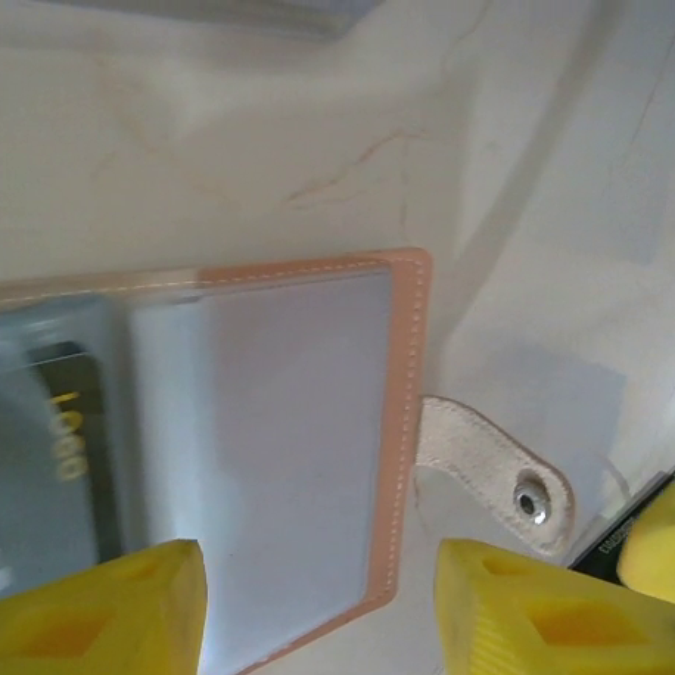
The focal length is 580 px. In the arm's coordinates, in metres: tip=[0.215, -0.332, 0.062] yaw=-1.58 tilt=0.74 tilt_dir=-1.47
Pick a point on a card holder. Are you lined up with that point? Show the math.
Card holder: pixel (280, 428)
Going straight down, the gripper lands at: (209, 483)
Offset right in the picture ≈ 0.020 m
Offset up in the picture ≈ 0.004 m
Picture right, in the arm's axes = (cos(yaw), sin(yaw)) = (cos(-1.58), sin(-1.58)) = (-0.009, -1.000)
Picture up, in the arm's axes = (-sin(yaw), cos(yaw)) = (1.000, -0.009)
Move = offset right · picture right + offset up · picture up = 0.020 · (-0.009, -1.000) + 0.004 · (1.000, -0.009) = (0.004, -0.020) m
New position = tip + move = (0.215, -0.332) + (0.004, -0.020) = (0.219, -0.352) m
Length of the move = √(0.004² + (-0.020)²) = 0.02040 m
Lined up (within 0.02 m)? 0.02040 ≥ 0.02, so no
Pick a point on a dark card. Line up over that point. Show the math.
Dark card: pixel (67, 442)
Going straight down, the gripper lands at: (209, 483)
Offset right in the picture ≈ -0.026 m
Offset up in the picture ≈ 0.021 m
Picture right, in the arm's axes = (cos(yaw), sin(yaw)) = (cos(-1.58), sin(-1.58)) = (-0.009, -1.000)
Picture up, in the arm's axes = (-sin(yaw), cos(yaw)) = (1.000, -0.009)
Move = offset right · picture right + offset up · picture up = -0.026 · (-0.009, -1.000) + 0.021 · (1.000, -0.009) = (0.021, 0.026) m
New position = tip + move = (0.215, -0.332) + (0.021, 0.026) = (0.236, -0.306) m
Length of the move = √(0.021² + 0.026²) = 0.033 m
Lined up already (within 0.02 m)? 0.033 ≥ 0.02, so no
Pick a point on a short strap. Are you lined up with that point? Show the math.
Short strap: pixel (497, 475)
Going straight down, the gripper lands at: (209, 483)
Offset right in the picture ≈ 0.065 m
Offset up in the picture ≈ -0.014 m
Picture right, in the arm's axes = (cos(yaw), sin(yaw)) = (cos(-1.58), sin(-1.58)) = (-0.009, -1.000)
Picture up, in the arm's axes = (-sin(yaw), cos(yaw)) = (1.000, -0.009)
Move = offset right · picture right + offset up · picture up = 0.065 · (-0.009, -1.000) + (-0.014) · (1.000, -0.009) = (-0.015, -0.065) m
New position = tip + move = (0.215, -0.332) + (-0.015, -0.065) = (0.200, -0.397) m
Length of the move = √((-0.015)² + (-0.065)²) = 0.067 m
Lined up (within 0.02 m)? 0.067 ≥ 0.02, so no
